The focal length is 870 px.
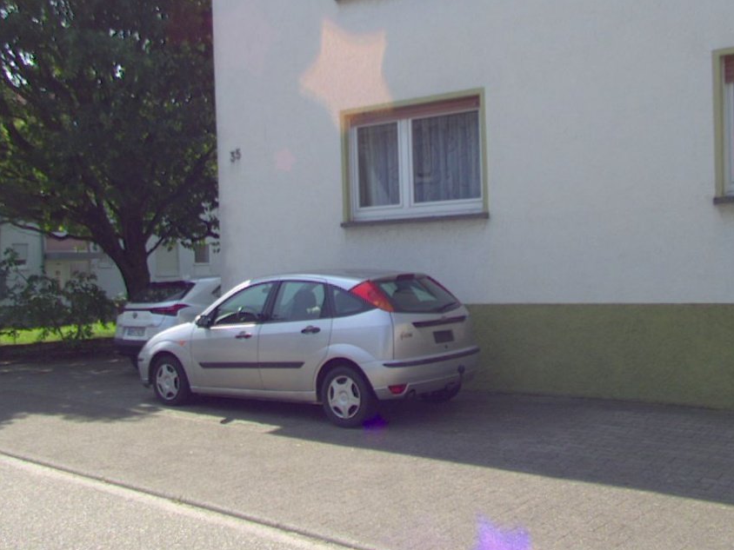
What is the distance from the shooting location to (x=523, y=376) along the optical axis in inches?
373

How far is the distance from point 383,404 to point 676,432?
2.57 meters

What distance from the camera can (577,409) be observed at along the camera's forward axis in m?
8.64

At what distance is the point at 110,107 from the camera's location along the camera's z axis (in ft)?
49.8

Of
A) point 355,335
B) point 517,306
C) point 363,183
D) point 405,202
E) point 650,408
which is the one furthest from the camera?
point 363,183

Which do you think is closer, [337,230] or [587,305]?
[587,305]

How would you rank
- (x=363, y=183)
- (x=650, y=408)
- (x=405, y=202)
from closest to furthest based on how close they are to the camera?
(x=650, y=408) → (x=405, y=202) → (x=363, y=183)

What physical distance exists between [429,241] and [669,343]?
285cm

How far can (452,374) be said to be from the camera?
825cm

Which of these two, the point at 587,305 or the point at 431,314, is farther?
the point at 587,305

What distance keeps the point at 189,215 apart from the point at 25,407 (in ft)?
49.4

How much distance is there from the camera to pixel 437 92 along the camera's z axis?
9965 mm

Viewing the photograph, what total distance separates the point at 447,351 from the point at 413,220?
2270 mm

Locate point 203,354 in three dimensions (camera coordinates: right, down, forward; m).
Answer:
(-1.77, 0.84, 9.25)

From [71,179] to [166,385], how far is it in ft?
34.2

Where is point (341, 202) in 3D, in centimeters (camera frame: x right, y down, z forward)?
(-33, -89, 1078)

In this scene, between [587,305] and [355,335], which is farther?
[587,305]

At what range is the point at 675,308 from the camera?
8596mm

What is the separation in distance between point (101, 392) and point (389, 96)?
17.6 feet

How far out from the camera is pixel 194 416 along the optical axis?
9279 mm

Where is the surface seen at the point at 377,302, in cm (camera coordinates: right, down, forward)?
(9, 26, 815)

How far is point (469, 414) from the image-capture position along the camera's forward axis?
8.61 metres

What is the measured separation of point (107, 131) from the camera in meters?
17.3
